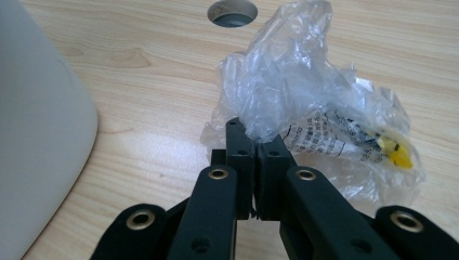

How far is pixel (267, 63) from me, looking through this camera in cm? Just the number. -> 12.0
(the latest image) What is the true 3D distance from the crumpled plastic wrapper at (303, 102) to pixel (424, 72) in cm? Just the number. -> 14.0
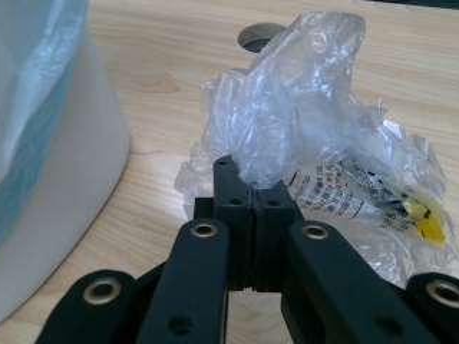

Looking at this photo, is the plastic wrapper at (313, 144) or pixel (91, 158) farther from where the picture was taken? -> pixel (91, 158)
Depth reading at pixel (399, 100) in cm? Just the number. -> 23.1
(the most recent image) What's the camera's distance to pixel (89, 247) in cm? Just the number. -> 18.0
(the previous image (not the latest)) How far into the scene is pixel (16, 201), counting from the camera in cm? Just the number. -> 11.0
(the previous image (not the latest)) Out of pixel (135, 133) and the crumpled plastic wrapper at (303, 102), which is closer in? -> crumpled plastic wrapper at (303, 102)
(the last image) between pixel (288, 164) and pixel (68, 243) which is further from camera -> pixel (68, 243)
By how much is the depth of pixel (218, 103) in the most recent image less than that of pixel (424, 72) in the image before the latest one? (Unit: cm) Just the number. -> 5.1
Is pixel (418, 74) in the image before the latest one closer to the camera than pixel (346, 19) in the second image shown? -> No.
